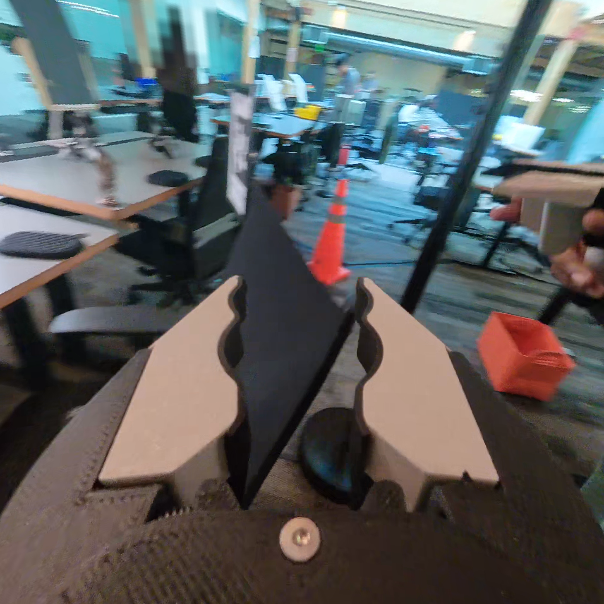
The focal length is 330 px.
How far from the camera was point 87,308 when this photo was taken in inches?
30.22

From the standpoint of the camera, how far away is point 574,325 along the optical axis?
101.52 inches

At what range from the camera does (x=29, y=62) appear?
4.292ft

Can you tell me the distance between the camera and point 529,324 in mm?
1932

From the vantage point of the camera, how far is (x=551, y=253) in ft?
0.886

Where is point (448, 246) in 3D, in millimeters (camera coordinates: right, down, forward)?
(1561, -586, 3568)

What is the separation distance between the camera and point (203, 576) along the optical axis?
4.5 centimetres

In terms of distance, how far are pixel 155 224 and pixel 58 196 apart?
1.260ft

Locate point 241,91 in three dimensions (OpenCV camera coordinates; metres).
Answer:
(-0.142, -0.496, 0.802)

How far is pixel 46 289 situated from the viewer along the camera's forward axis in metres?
1.302

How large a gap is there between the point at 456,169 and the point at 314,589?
2.760 feet

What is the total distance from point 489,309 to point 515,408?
3.429 ft

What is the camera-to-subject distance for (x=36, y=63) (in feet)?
4.378

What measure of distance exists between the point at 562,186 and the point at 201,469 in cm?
29.3

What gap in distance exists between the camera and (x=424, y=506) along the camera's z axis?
0.063 metres

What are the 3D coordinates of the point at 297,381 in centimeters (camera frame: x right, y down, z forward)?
(-0.5, 9.1, 37.6)

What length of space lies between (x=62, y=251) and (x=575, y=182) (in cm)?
101.1
